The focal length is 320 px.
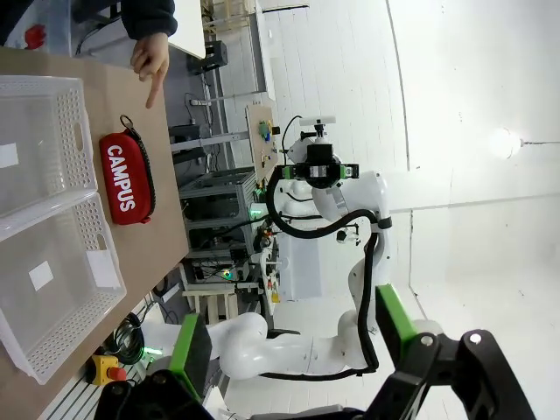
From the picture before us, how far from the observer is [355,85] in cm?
385.6

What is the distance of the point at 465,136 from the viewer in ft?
12.40

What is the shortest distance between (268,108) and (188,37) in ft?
5.87

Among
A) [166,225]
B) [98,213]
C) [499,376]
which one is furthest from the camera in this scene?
[166,225]

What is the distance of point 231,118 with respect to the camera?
4.28 m

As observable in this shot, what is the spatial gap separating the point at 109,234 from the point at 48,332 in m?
0.22

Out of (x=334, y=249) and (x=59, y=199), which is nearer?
(x=59, y=199)

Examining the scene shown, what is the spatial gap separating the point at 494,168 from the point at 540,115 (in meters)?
1.19

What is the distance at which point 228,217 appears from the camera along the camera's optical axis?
2.74 m

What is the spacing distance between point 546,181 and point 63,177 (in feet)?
18.02

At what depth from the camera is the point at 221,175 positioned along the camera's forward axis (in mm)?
3043

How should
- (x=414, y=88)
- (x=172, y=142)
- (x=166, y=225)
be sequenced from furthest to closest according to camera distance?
(x=414, y=88) > (x=172, y=142) > (x=166, y=225)

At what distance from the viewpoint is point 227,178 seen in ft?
9.33

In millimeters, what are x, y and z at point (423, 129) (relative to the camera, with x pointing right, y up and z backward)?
(1927, 1142, -3877)

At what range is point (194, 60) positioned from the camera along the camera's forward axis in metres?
3.31

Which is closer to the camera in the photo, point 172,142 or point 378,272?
point 378,272

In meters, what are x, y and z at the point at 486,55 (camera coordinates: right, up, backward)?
(2.852, 2.212, -3.354)

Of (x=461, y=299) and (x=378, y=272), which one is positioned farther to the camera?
(x=461, y=299)

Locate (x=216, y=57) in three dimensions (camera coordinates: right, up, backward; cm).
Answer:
(-74.8, 184.2, -335.5)

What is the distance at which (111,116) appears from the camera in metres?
0.66

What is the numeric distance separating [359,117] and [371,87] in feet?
1.47

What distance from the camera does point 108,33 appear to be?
1784 mm

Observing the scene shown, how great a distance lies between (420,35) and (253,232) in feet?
11.07
